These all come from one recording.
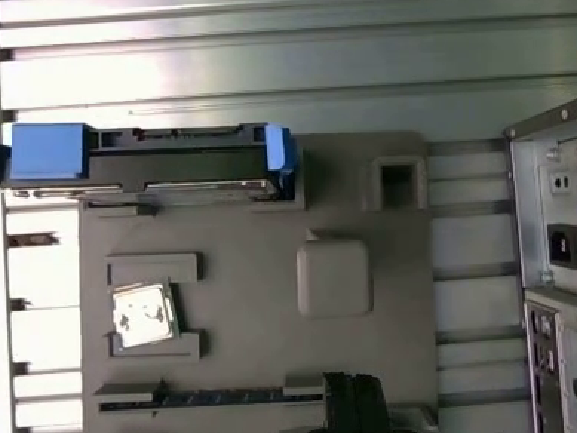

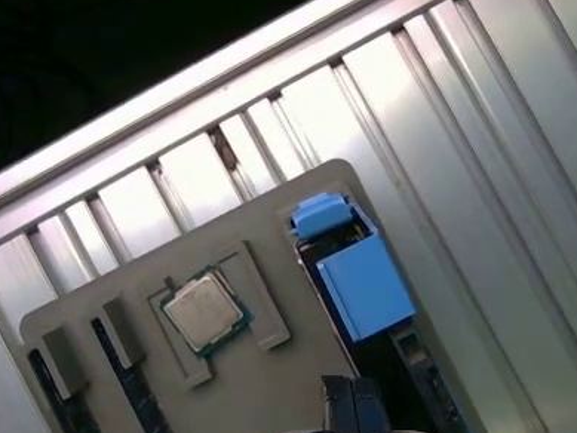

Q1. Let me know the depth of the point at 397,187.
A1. Roughly 33.0 cm from the viewpoint.

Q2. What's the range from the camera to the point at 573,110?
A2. Maybe 32.2 cm.

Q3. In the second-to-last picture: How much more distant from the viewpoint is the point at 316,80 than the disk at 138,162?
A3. My estimate is 15.2 cm.

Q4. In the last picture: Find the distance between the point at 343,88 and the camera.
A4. Somewhere near 33.1 cm.

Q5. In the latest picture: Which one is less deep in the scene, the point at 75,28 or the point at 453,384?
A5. The point at 453,384, it seems.

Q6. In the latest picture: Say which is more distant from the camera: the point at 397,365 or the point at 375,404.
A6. The point at 397,365 is more distant.

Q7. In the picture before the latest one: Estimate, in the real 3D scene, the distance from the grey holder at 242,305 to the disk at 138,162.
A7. Somewhere around 16.7 cm.

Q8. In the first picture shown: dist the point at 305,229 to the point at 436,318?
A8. Around 10.0 cm, point to point.

